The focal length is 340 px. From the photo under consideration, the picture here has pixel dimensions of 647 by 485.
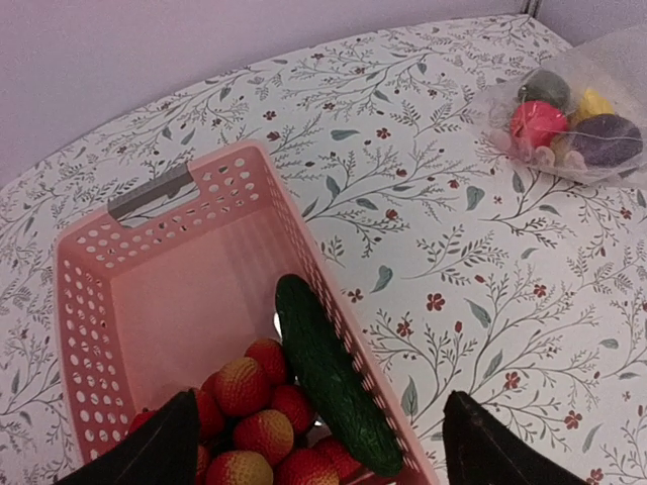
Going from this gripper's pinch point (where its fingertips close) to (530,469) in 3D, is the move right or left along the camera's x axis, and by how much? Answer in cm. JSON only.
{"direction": "right", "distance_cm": 4.3}

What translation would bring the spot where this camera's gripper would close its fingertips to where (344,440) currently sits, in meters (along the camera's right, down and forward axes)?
(0.014, 0.073, 0.094)

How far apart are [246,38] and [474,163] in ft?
1.212

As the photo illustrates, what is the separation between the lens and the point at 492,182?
0.331 meters

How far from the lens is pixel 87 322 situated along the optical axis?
0.800 ft

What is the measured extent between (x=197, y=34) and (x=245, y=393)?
0.462m

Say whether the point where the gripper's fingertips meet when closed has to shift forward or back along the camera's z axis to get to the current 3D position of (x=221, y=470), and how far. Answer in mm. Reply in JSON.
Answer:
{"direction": "forward", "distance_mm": 52}

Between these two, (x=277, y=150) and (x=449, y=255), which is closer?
(x=449, y=255)

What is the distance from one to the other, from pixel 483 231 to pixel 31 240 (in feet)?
1.810

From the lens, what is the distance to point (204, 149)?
0.392m

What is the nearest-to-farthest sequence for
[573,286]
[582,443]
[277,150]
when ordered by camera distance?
[582,443], [573,286], [277,150]

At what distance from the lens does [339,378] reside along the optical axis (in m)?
0.206

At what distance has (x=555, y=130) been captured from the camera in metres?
0.304

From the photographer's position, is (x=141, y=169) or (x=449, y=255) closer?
(x=449, y=255)

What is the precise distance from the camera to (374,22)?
19.83 inches

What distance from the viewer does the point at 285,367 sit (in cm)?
23.6

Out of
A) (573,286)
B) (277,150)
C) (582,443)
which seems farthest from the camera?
(277,150)

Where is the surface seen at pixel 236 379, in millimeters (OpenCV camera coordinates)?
(-52, 87, 196)

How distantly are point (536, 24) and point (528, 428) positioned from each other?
71.2cm

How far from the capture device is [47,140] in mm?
419

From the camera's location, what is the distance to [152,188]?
0.258 m

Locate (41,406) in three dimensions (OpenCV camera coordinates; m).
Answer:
(-0.293, 0.178, 0.250)

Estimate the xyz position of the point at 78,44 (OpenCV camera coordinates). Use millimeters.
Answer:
(-328, -262, 336)

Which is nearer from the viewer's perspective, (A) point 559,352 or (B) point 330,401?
(B) point 330,401

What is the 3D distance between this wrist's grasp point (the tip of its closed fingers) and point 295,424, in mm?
139

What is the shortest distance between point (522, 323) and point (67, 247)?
1.334ft

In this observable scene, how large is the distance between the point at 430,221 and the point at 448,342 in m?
0.115
